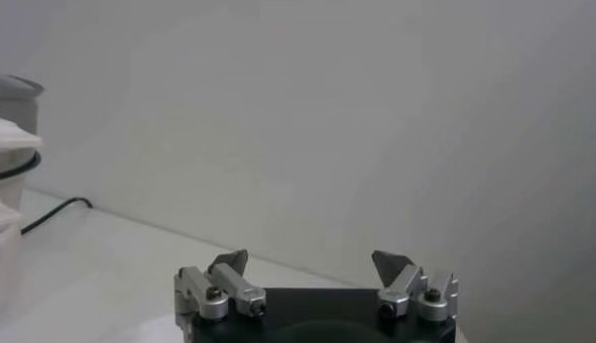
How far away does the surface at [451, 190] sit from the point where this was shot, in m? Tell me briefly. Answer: In this image, the depth of the surface at [451, 190] is roughly 0.510 m.
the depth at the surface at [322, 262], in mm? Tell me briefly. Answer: The surface at [322, 262] is at a depth of 558 mm.
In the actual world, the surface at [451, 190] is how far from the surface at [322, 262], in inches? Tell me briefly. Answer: Straight-line distance, the surface at [451, 190] to the surface at [322, 262]: 9.4 in.
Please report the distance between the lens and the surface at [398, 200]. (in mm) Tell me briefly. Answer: The estimated depth of the surface at [398, 200] from the camera is 524 mm.
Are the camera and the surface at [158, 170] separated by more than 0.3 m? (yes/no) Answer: yes
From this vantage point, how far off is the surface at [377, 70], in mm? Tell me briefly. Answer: In this image, the depth of the surface at [377, 70] is roughly 502 mm.
